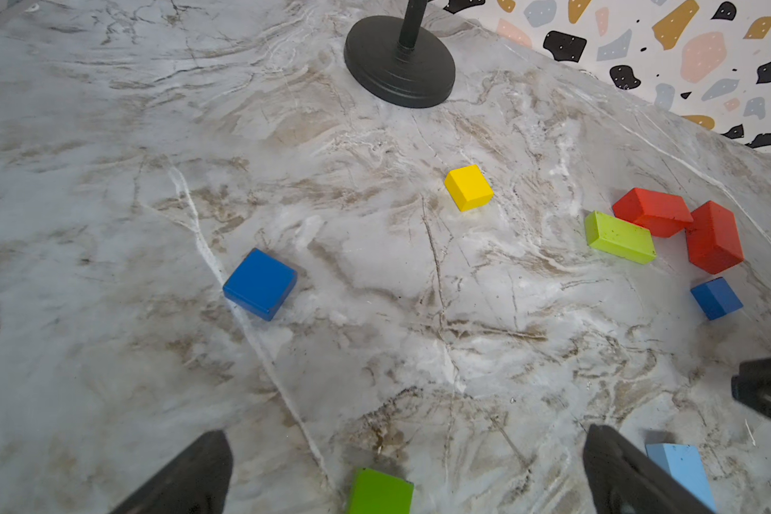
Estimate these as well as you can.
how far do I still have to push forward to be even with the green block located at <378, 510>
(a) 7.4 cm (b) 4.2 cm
b
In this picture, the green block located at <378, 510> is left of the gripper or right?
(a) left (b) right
a
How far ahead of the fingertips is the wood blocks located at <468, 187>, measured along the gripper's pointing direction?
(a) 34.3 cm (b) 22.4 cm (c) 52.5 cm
b
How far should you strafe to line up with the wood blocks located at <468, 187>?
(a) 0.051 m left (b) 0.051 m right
b
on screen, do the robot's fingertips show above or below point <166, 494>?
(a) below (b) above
b
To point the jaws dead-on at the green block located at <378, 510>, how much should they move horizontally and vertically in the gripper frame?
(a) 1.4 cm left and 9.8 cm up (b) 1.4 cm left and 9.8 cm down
b
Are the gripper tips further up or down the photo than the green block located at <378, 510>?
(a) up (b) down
a
